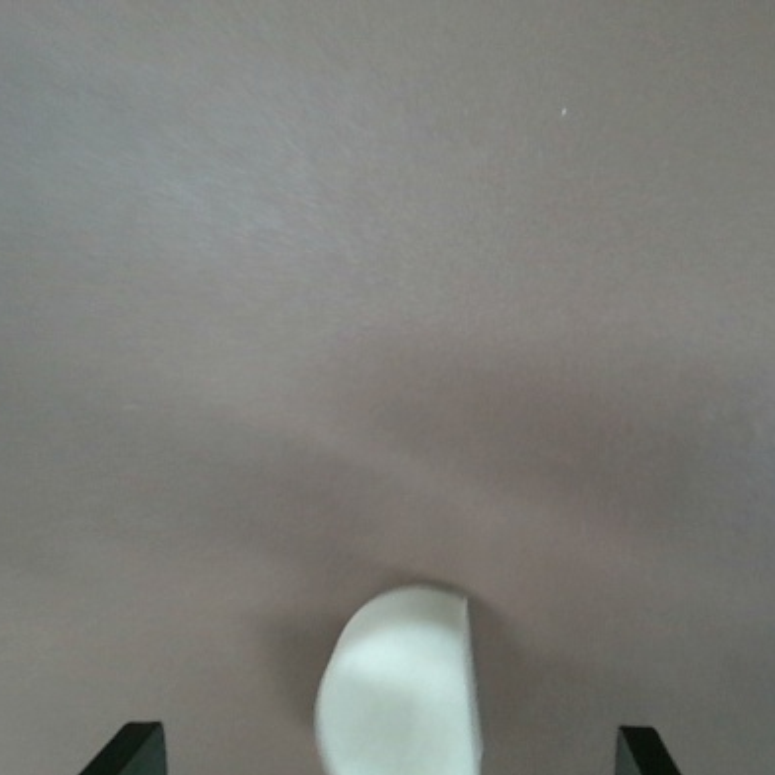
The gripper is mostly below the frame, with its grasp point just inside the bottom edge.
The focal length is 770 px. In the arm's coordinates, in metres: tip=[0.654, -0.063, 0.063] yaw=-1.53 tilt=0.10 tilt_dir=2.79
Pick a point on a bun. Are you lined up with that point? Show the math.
Bun: at (403, 712)
Going straight down, the gripper lands at: (402, 700)
Gap right in the image ≈ 0.000 m
Gap up in the image ≈ -0.003 m
Image right, in the arm's axes = (cos(yaw), sin(yaw)) = (cos(-1.53), sin(-1.53)) = (0.041, -0.999)
Image up, in the arm's axes = (-sin(yaw), cos(yaw)) = (0.999, 0.041)
Move = gap right * image right + gap up * image up = 0.000 * (0.041, -0.999) + (-0.003) * (0.999, 0.041) = (-0.003, 0.000) m
Target = tip + move = (0.654, -0.063) + (-0.003, 0.000) = (0.651, -0.063) m
Length of the move = sqrt((-0.003)^2 + 0.000^2) = 0.003 m
Lined up (within 0.02 m)? 0.003 < 0.02, so yes
